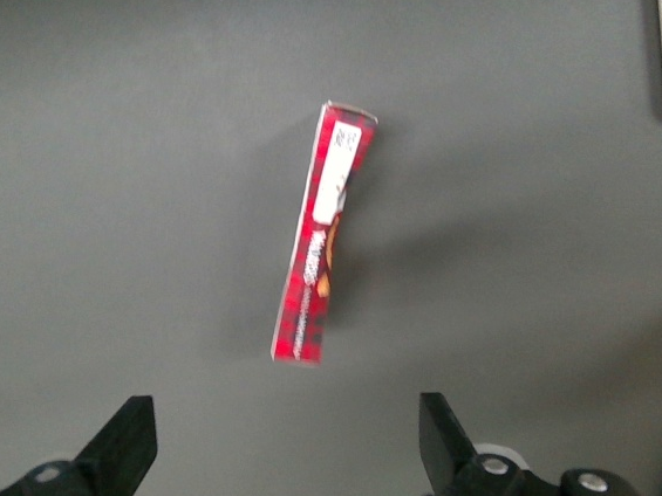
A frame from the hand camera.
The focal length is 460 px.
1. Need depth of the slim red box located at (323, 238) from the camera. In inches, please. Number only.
13.6
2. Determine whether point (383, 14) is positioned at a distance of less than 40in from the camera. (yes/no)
yes
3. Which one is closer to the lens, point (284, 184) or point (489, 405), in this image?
point (284, 184)
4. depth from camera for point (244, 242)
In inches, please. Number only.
17.9
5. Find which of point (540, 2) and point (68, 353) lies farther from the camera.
point (68, 353)
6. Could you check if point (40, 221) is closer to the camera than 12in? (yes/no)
no
